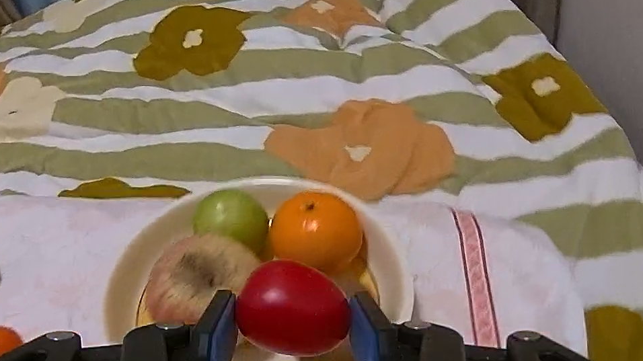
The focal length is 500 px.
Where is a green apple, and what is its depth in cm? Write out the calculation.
Location: (235, 215)
Opposite edges: (197, 205), (268, 228)
Apparent size = sqrt((268 - 197)^2 + (228 - 205)^2) = 75 px
Physical size: about 5.3 cm
Distance = focal length * physical size / apparent size = 500 * 5.3 / 75 = 35.3 cm
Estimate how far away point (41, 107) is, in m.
0.923
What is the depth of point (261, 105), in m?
0.859
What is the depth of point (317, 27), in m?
1.067
